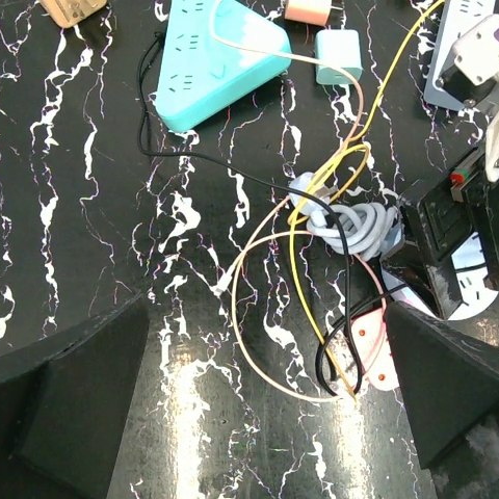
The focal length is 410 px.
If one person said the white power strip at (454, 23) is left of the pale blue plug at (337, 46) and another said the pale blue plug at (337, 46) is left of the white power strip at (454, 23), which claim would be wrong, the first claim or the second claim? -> the first claim
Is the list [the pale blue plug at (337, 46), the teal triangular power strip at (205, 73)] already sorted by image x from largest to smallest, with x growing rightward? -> yes
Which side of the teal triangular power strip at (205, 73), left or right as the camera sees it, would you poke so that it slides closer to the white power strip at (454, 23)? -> left
